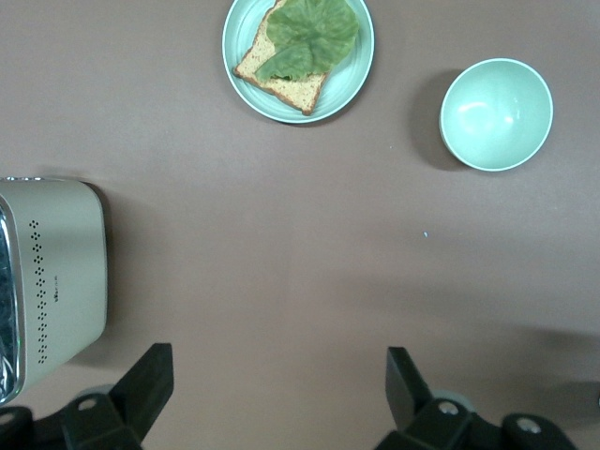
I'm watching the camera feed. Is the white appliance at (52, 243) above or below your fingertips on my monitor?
Above
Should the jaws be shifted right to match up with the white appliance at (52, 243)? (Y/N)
N
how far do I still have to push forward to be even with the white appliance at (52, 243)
Around 26.1 centimeters
